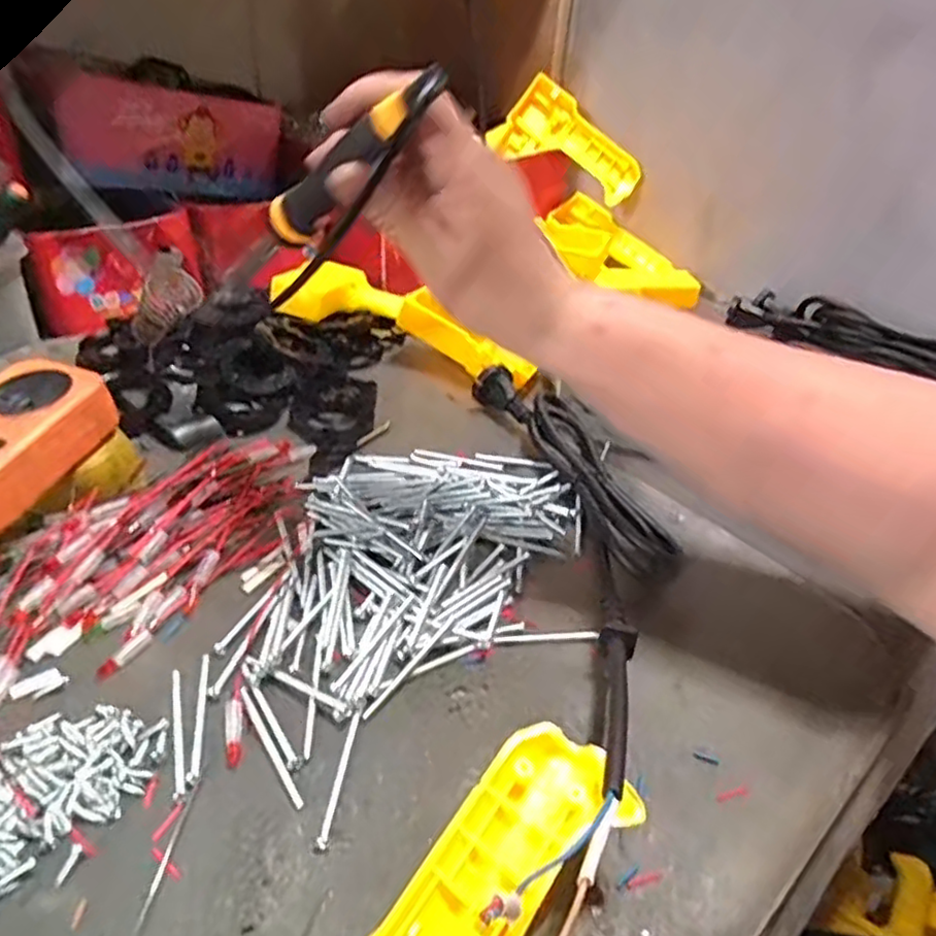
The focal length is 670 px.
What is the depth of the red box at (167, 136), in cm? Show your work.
Edges: (54, 121), (278, 148)
Real span ≈ 20.6 cm
Apparent span = √((278 - 54)² + (148 - 121)²) = 226 px
Distance from the camera = focal length × real span / apparent span = 670 × 20.6 / 226 = 61.1 cm
